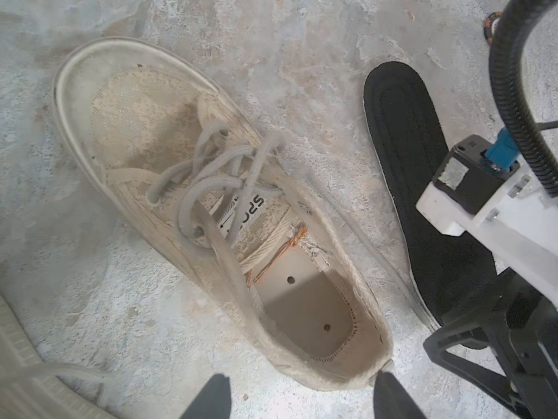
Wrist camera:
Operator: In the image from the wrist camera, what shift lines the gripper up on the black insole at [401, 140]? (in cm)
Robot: right by 8.1, up by 1.6
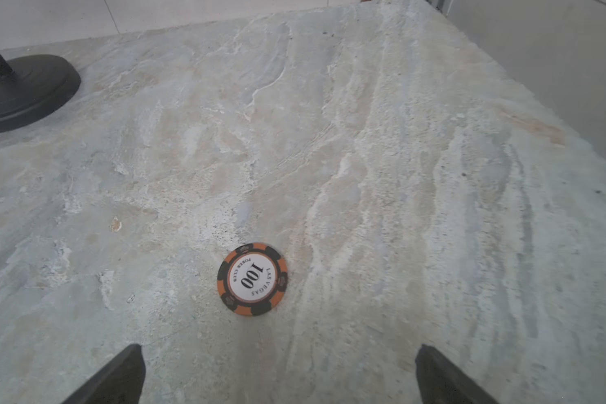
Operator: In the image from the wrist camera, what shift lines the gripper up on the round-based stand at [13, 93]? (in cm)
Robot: left by 27.0, up by 5.5
